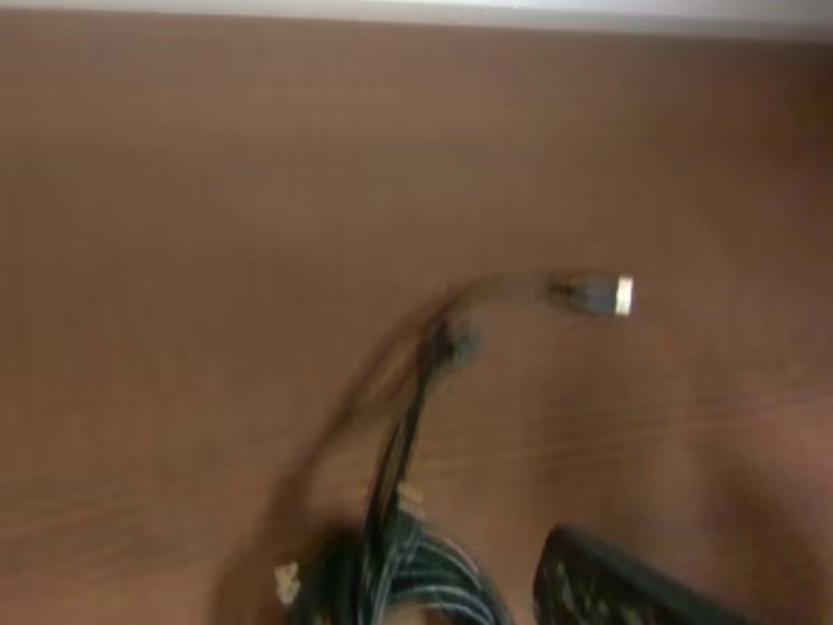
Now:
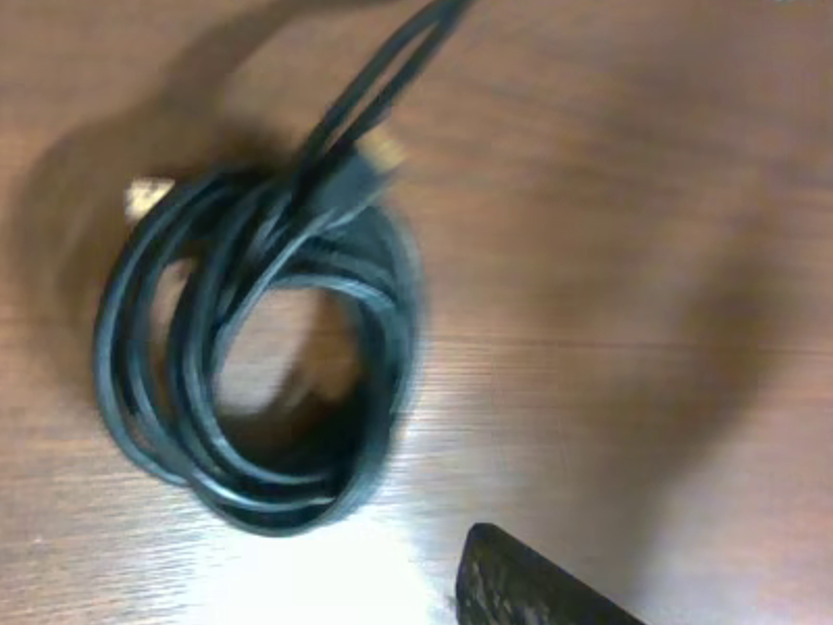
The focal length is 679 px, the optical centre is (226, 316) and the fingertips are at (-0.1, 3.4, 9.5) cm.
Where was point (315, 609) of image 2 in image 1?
out of view
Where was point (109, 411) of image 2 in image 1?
out of view
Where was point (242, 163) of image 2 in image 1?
[335, 534]
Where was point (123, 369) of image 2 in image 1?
out of view
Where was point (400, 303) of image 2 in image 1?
[478, 592]
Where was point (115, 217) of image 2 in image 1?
[272, 601]
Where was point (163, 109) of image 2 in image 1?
[276, 517]
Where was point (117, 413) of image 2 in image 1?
out of view
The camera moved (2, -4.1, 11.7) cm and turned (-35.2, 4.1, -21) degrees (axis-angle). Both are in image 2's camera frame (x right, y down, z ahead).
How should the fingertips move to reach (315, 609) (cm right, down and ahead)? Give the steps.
In image 1: out of view, so can't triangulate
Depth by eye ≈ 24.5 cm
Right of the camera = (x - centre x) × depth / focal length = (315 - 226) × 24.5 / 679 = 3.2 cm
Down from the camera = (y - centre y) × depth / focal length = (609 - 316) × 24.5 / 679 = 10.6 cm
Offset = (right, down, depth) - fingertips = (3.2, 10.6, 24.5) - (-0.1, 3.4, 9.5) = (3.3, 7.2, 15.0) cm
Between the fingers? no
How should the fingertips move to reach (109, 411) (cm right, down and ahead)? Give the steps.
In image 1: out of view, so can't triangulate
Depth by eye ≈ 20.1 cm
Right of the camera = (x - centre x) × depth / focal length = (109 - 226) × 20.1 / 679 = -3.5 cm
Down from the camera = (y - centre y) × depth / focal length = (411 - 316) × 20.1 / 679 = 2.8 cm
Offset = (right, down, depth) - fingertips = (-3.5, 2.8, 20.1) - (-0.1, 3.4, 9.5) = (-3.4, -0.6, 10.6) cm
Between the fingers? no
